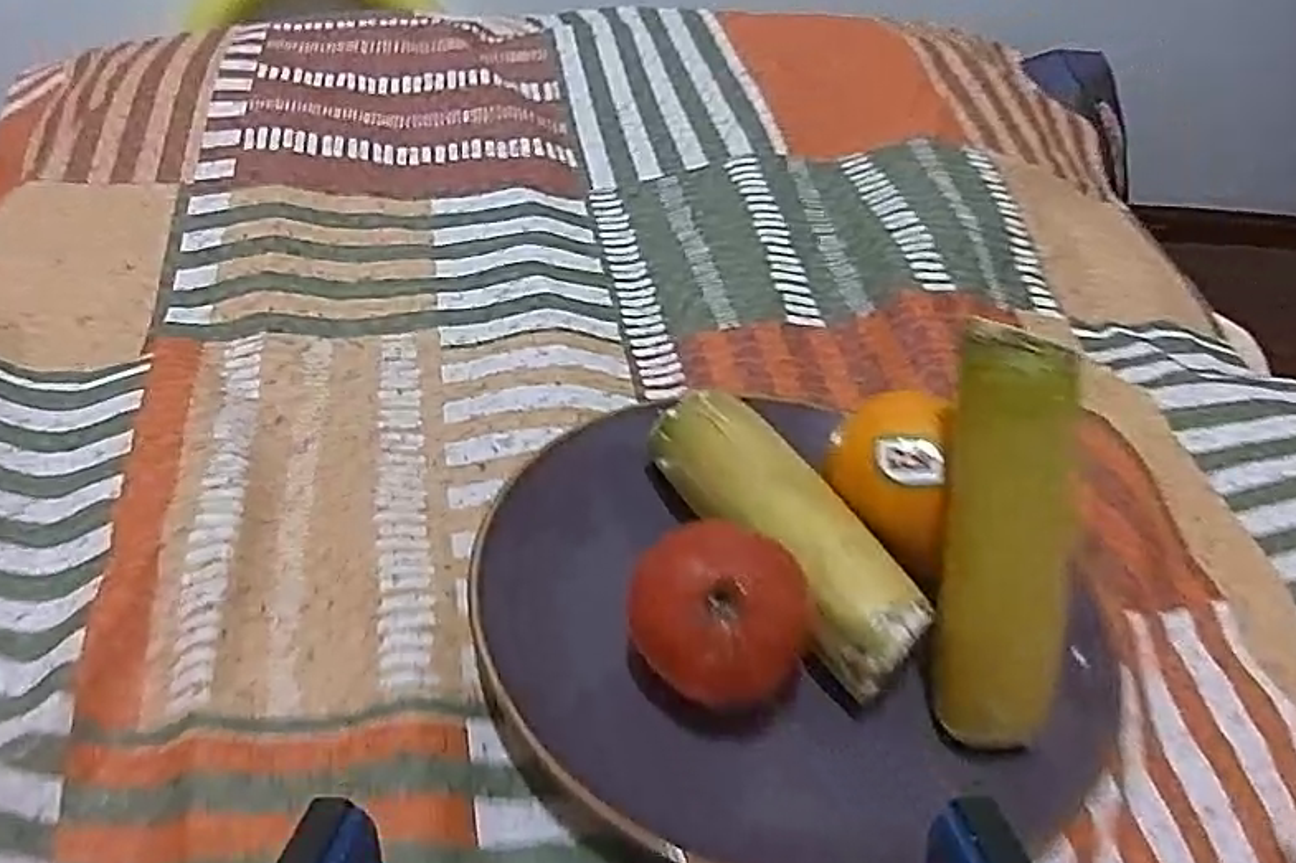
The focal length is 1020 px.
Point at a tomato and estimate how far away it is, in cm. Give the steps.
Pixel: (717, 611)
Edges: (693, 710), (745, 528)
Apparent size = sqrt((745 - 693)^2 + (710 - 528)^2) = 189 px
True size: about 4.8 cm
Distance = focal length * true size / apparent size = 1020 * 4.8 / 189 = 25.9 cm
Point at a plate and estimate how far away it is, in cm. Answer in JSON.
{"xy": [557, 745], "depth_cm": 24.3}
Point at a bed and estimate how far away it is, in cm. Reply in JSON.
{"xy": [324, 414], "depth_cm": 36.0}
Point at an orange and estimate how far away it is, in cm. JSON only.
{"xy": [897, 490], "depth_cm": 28.4}
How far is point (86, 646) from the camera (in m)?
0.26
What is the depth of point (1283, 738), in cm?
28.8
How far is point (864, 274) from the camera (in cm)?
43.9
